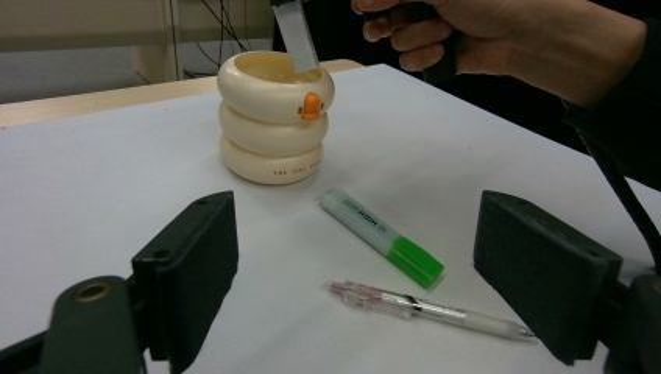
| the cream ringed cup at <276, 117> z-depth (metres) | 0.27 |
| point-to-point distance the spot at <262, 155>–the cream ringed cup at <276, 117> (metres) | 0.04 |
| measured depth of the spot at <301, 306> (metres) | 0.23 |
